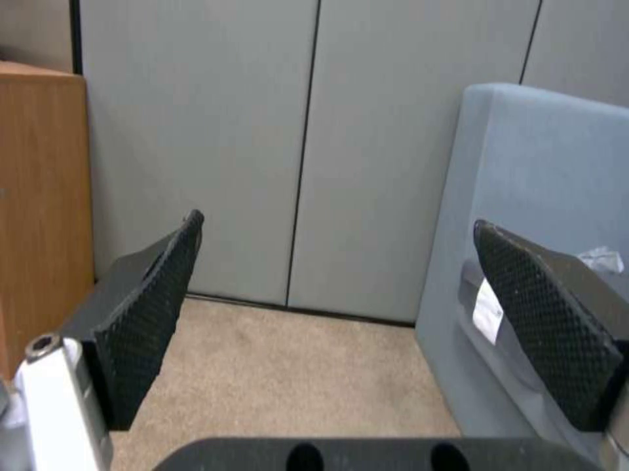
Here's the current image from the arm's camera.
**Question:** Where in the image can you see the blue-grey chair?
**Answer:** 544,195

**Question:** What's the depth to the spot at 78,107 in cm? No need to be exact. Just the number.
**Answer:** 76

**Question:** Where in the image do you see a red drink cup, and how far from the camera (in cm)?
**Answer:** no red drink cup visible

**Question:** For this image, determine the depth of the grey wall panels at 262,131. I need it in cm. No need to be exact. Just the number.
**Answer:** 84

